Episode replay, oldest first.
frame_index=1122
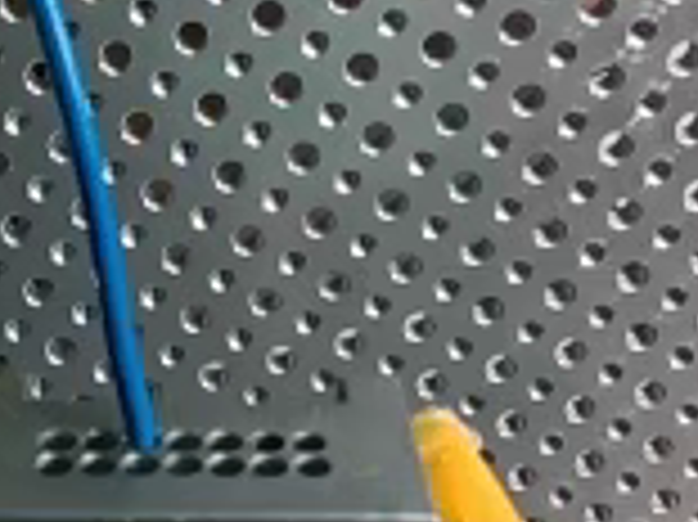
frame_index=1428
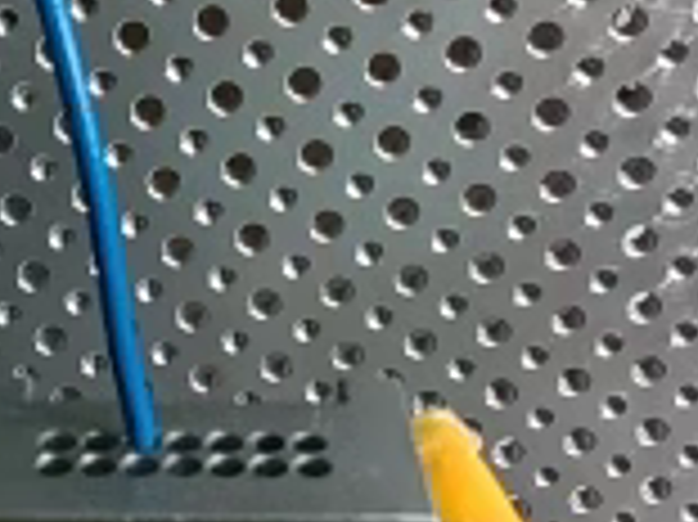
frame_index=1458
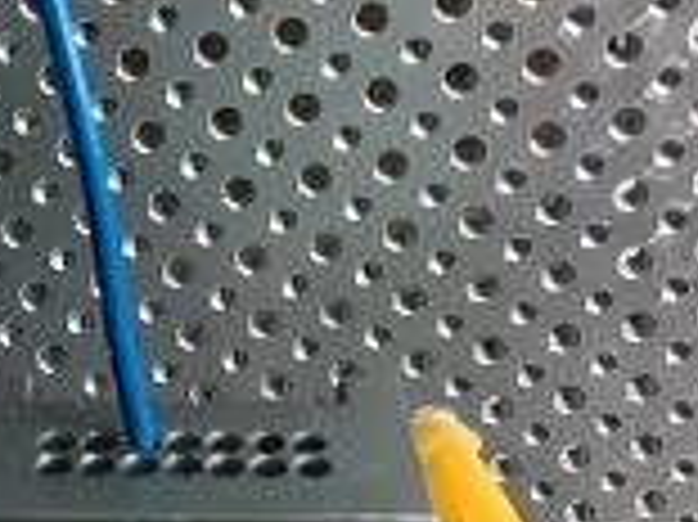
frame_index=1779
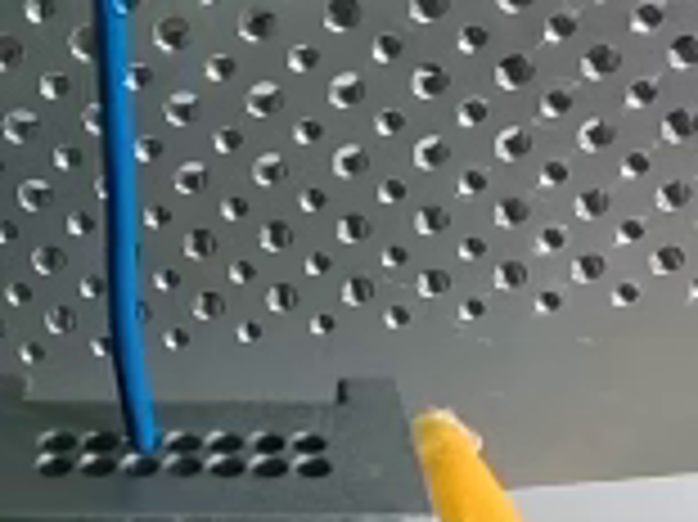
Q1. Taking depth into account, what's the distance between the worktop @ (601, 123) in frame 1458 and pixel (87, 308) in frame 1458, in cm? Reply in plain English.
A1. The Euclidean distance from the worktop @ (601, 123) in frame 1458 to pixel (87, 308) in frame 1458 measures 14.4cm.

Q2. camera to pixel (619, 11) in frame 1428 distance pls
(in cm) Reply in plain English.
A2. The z-distance from the camera to pixel (619, 11) in frame 1428 is 34.5cm.

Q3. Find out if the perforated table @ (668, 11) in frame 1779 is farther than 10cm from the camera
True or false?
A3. true

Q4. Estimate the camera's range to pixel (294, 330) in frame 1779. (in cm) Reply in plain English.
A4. The distance between the lens and pixel (294, 330) in frame 1779 is 37.0cm.

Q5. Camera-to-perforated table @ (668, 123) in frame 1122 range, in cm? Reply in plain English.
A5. The estimated depth of the perforated table @ (668, 123) in frame 1122 from the camera is 37.1cm.

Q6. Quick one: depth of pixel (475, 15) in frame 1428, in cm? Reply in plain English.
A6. The photo places pixel (475, 15) in frame 1428 at a depth of 34.1cm.

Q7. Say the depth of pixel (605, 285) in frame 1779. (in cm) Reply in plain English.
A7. The camera sees pixel (605, 285) in frame 1779 at a depth of 37.2cm.

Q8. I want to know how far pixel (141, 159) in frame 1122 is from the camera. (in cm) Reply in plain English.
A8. The range from the camera to pixel (141, 159) in frame 1122 is 35.6cm.

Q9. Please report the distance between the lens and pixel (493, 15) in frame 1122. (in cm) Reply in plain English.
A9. Seen from the camera, pixel (493, 15) in frame 1122 lies at a depth of 35.1cm.

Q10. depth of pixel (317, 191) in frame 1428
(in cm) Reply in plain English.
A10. Seen from the camera, pixel (317, 191) in frame 1428 lies at a depth of 35.6cm.

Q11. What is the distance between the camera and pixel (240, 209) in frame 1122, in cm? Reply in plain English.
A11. The distance from the camera to pixel (240, 209) in frame 1122 is 36.7cm.

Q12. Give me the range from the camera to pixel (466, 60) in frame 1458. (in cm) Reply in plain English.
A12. Pixel (466, 60) in frame 1458 has a depth from the camera of 34.6cm.

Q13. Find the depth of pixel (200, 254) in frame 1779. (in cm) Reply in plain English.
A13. The z-distance from the camera to pixel (200, 254) in frame 1779 is 35.4cm.

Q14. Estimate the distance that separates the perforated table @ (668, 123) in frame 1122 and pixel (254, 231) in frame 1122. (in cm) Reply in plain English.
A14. In the real scene, the perforated table @ (668, 123) in frame 1122 and pixel (254, 231) in frame 1122 are separated by 11.3cm, point to point.

